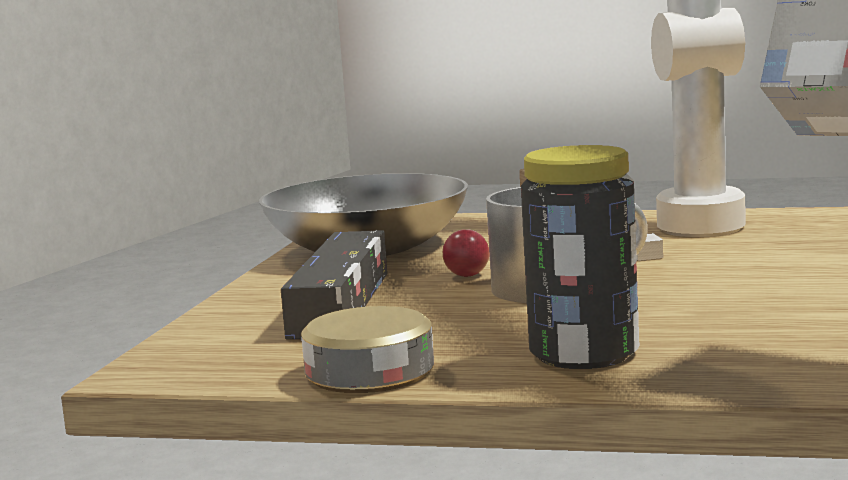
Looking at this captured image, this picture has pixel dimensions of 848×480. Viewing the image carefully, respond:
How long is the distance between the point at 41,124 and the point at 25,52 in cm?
25.5

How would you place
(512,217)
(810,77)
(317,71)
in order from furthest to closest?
(317,71) > (512,217) > (810,77)

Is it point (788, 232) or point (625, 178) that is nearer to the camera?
point (625, 178)

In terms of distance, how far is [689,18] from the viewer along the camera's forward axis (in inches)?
44.62

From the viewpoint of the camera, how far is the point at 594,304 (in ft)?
2.634

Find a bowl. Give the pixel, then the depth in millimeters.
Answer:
(365, 196), 1288 millimeters

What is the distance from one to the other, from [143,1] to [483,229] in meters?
3.949

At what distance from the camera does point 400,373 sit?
2.627 ft

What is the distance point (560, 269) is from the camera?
2.630 feet

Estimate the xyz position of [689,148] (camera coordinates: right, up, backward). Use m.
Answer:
(0.241, 0.083, -1.159)

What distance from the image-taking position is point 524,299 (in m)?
0.982

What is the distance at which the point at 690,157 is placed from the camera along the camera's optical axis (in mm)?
1160

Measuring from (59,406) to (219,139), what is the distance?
8.008 ft

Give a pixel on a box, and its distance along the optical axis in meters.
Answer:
(334, 279), 0.933 meters

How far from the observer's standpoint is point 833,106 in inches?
30.23

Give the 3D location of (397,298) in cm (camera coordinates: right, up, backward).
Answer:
(-2.1, -4.7, -102.1)

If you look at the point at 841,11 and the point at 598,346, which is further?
the point at 598,346

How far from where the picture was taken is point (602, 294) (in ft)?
2.632

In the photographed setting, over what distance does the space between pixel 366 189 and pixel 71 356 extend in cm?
242.8
